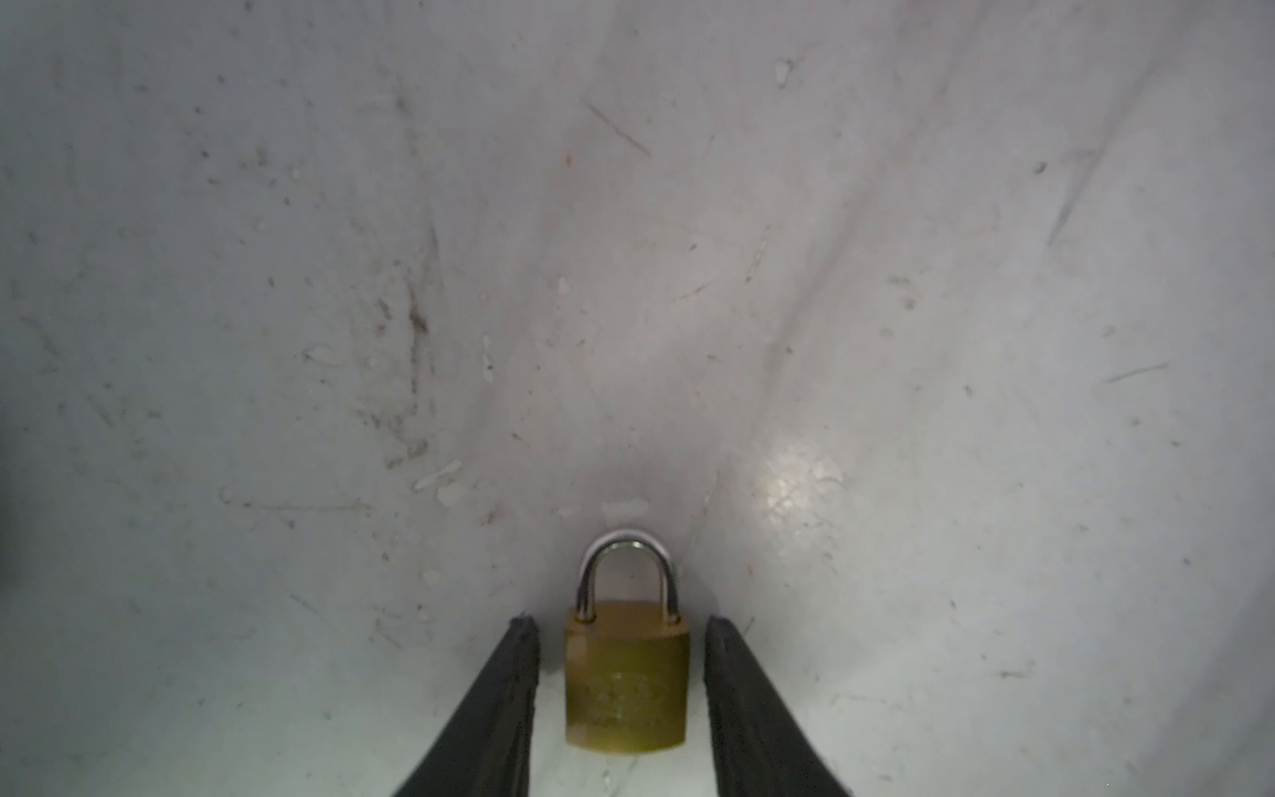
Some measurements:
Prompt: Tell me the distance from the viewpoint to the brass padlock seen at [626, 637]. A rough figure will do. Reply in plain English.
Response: The brass padlock seen at [626, 637] appears at a camera distance of 9cm.

